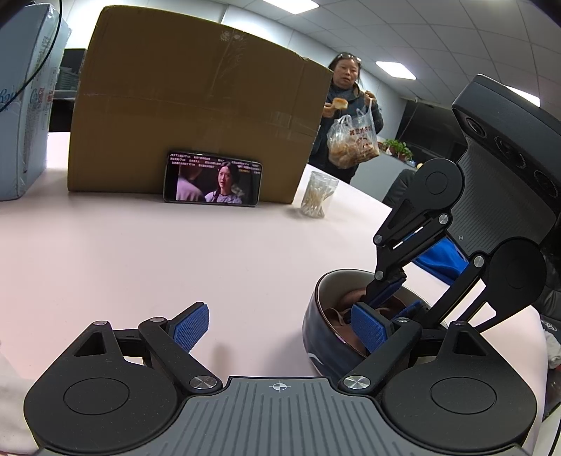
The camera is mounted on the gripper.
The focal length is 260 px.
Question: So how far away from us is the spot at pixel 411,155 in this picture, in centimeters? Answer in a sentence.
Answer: It's about 364.1 cm away.

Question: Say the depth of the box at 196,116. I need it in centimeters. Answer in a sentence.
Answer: It's roughly 33.6 cm from the lens.

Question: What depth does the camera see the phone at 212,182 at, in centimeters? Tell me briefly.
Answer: About 38.3 cm from the camera.

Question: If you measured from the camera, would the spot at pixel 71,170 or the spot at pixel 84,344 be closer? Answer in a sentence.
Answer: The spot at pixel 84,344 is in front.

